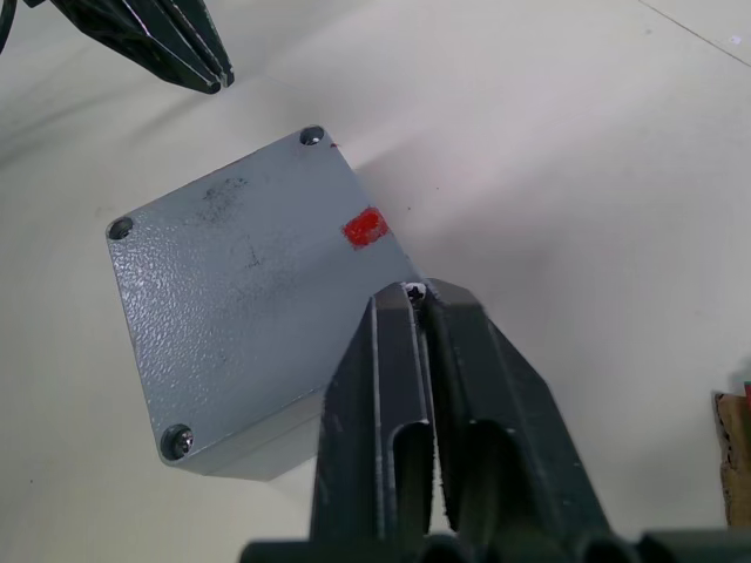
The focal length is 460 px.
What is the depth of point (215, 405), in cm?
10.4
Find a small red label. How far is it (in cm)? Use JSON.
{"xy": [369, 225], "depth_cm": 12.1}
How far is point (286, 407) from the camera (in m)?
0.102
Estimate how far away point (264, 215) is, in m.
0.128
